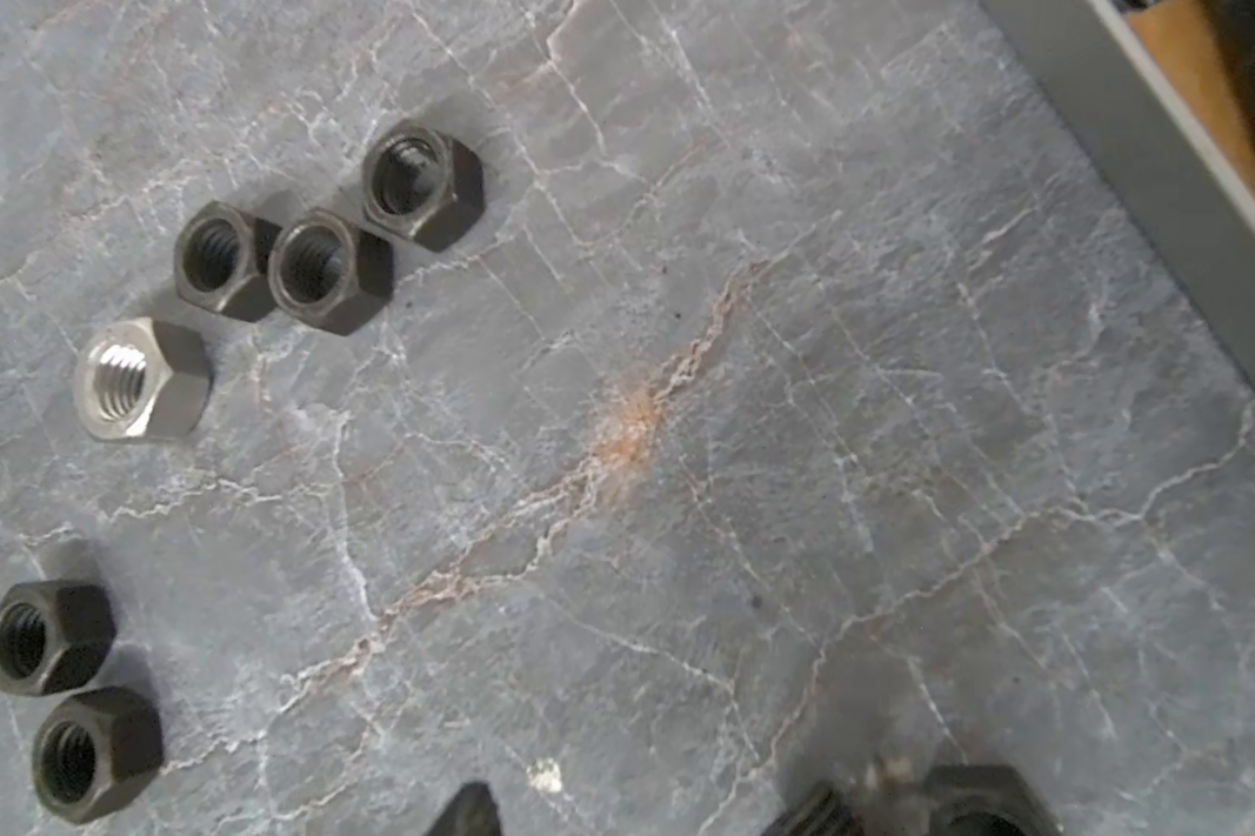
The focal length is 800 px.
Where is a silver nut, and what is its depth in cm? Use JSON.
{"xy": [146, 370], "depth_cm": 16.4}
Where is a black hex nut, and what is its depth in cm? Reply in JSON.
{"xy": [52, 630], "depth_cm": 16.3}
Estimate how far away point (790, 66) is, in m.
0.146
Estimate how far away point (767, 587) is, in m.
0.135
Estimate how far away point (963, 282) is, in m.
0.132
